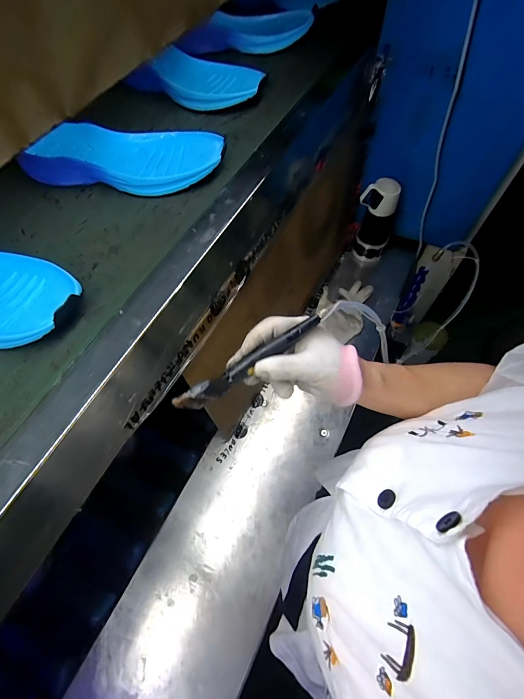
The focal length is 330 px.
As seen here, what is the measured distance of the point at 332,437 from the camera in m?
0.669

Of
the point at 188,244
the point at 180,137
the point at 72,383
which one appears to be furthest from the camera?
the point at 180,137

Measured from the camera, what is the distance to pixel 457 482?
0.767ft

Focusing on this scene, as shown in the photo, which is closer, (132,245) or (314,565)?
(314,565)

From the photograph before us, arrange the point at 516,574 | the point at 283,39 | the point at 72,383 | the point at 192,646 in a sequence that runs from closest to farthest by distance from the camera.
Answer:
the point at 516,574 → the point at 72,383 → the point at 192,646 → the point at 283,39

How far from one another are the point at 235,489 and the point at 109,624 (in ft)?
0.939

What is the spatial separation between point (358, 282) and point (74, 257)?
643mm

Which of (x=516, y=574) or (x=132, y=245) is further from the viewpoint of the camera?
(x=132, y=245)

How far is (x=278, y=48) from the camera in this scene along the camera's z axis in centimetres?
60.1

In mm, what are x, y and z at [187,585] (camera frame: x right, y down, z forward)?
(-127, 401, 558)

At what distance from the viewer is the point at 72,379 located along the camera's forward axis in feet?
0.956

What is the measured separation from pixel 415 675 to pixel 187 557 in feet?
1.618

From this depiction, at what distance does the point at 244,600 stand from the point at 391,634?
0.432m

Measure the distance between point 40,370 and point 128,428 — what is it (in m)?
0.103

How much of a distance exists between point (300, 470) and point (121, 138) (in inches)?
24.17

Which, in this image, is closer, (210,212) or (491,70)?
(210,212)

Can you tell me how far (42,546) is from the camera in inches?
21.07

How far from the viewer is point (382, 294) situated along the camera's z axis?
0.837 meters

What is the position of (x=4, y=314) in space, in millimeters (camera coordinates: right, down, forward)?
(-251, -34, 321)

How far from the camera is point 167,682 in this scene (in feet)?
1.651

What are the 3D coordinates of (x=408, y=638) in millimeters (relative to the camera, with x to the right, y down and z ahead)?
(87, 171, 194)

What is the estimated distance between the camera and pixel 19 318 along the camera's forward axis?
1.036 ft

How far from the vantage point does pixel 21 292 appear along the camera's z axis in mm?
334
